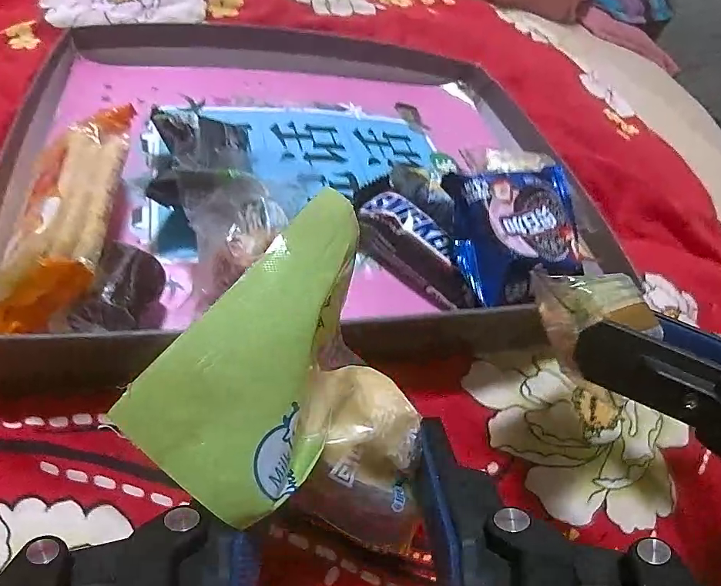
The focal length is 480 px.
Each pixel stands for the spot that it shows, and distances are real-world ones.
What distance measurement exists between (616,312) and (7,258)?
0.661 ft

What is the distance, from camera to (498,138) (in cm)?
31.9

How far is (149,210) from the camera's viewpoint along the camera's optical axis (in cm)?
19.2

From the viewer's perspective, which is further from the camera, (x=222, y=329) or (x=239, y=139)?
(x=239, y=139)

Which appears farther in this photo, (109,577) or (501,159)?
(501,159)

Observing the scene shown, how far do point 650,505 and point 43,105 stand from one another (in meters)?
0.354

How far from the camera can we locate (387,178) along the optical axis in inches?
8.77

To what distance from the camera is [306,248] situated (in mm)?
98

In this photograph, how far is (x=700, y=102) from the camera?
115.5 cm

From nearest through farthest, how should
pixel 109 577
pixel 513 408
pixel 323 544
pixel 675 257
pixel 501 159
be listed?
1. pixel 109 577
2. pixel 323 544
3. pixel 513 408
4. pixel 501 159
5. pixel 675 257

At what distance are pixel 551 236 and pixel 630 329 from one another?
0.273 feet

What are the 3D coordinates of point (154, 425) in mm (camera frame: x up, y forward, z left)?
(-21, 68, 32)

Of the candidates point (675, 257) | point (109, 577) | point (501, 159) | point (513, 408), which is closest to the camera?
point (109, 577)

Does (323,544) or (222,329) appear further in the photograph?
(323,544)

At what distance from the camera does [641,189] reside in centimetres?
35.3

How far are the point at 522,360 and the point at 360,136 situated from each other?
0.518 ft

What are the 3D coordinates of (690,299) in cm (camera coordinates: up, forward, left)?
(-0.2, 27.1, -22.8)

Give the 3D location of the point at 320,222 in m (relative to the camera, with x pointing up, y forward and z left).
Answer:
(0.015, 0.103, 0.009)

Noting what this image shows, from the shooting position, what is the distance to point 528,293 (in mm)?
195

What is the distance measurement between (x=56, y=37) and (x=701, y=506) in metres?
0.494

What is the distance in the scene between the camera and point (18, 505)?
0.107 metres

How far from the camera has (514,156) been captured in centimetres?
25.4

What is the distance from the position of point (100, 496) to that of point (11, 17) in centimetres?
36.5
